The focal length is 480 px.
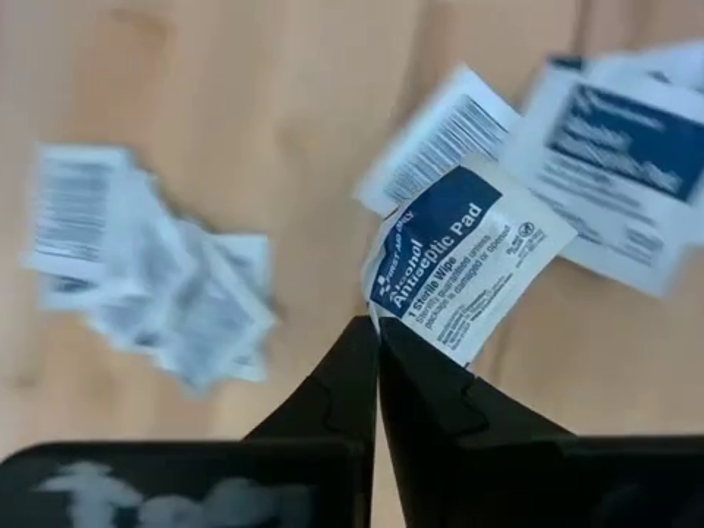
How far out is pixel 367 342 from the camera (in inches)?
3.57

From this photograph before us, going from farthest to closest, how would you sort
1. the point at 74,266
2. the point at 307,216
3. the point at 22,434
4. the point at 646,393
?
the point at 22,434, the point at 74,266, the point at 307,216, the point at 646,393

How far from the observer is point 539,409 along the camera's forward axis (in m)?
0.138

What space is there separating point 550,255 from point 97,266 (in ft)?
0.506

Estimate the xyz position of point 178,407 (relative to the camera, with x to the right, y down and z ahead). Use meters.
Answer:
(-0.065, 0.053, 0.176)

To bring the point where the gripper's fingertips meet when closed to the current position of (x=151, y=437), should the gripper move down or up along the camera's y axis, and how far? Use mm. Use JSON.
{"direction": "down", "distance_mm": 48}

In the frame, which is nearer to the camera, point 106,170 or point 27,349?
point 106,170

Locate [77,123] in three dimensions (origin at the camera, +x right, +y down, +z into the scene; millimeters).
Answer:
(-108, -55, 184)

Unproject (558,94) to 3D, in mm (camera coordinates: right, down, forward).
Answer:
(55, -46, 130)

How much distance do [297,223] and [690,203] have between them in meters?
0.109

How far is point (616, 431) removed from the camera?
132 millimetres

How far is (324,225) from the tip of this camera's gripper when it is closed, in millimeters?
57

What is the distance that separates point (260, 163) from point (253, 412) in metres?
0.086

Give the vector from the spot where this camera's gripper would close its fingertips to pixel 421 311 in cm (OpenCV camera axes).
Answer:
(1.2, -0.5, 2.6)

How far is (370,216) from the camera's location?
0.150 metres

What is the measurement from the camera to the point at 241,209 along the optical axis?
0.537ft

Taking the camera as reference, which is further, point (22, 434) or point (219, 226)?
point (22, 434)

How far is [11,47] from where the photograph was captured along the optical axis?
192 millimetres

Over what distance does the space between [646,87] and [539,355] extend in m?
0.076

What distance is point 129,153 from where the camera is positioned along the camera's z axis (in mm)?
175

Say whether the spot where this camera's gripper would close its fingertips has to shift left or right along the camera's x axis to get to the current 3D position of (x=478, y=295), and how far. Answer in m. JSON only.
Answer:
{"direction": "right", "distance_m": 0.027}

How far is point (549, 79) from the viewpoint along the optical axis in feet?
0.429

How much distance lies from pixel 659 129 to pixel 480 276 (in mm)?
58

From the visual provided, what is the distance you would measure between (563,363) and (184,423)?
5.19 inches

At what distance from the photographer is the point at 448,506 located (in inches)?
2.48

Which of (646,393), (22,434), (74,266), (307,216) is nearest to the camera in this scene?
(646,393)

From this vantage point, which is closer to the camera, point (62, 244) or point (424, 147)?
point (424, 147)
